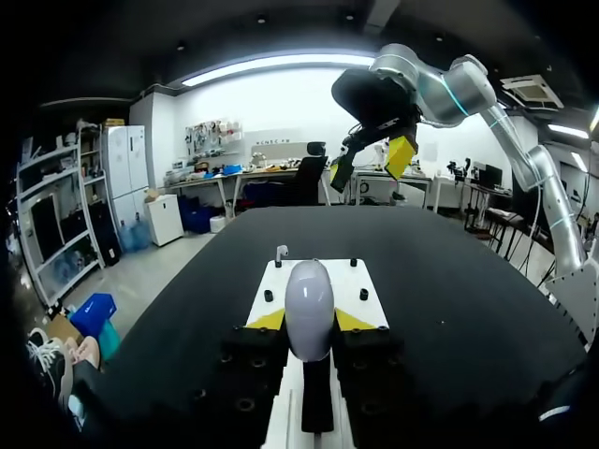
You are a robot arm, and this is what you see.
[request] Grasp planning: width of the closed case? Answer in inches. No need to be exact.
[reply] 1 in.
